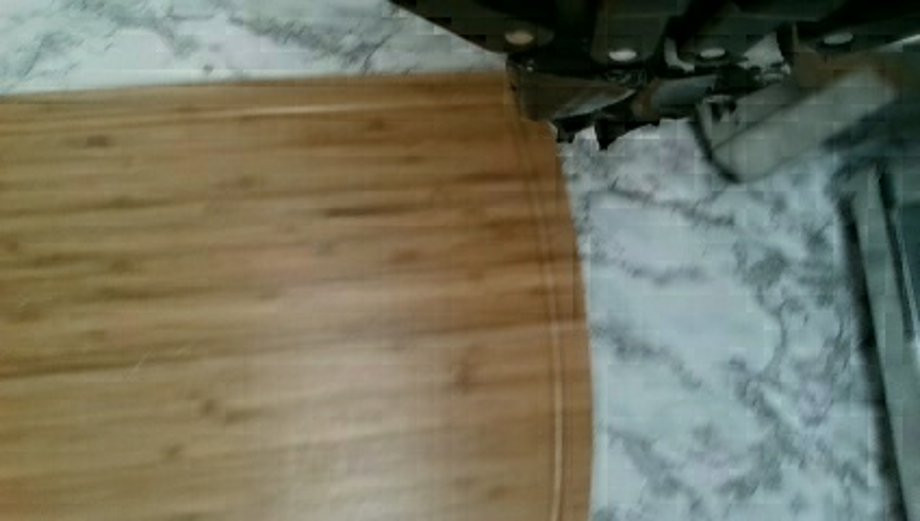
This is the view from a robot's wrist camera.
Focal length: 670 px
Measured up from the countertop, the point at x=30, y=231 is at 1.6 cm.
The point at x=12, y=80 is 0.0 cm above the countertop.
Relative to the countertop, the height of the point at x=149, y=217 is 1.7 cm.
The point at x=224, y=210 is 1.7 cm above the countertop.
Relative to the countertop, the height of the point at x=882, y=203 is 5.5 cm.
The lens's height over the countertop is 41.3 cm.
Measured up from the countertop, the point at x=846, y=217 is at 0.0 cm.
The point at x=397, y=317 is 1.7 cm above the countertop.
